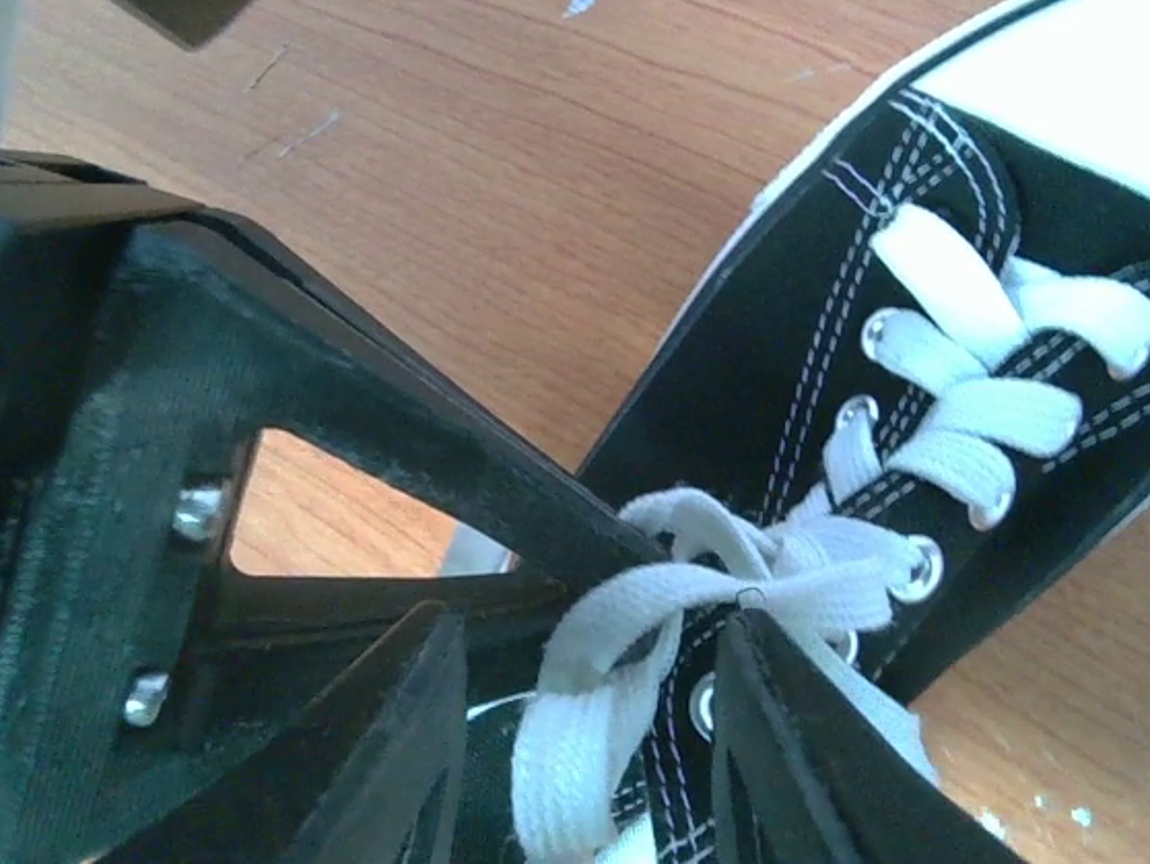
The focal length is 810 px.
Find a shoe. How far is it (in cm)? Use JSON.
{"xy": [961, 347], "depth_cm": 12.5}
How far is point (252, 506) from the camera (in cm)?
20.4
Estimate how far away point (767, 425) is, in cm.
14.9
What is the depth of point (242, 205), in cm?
22.8
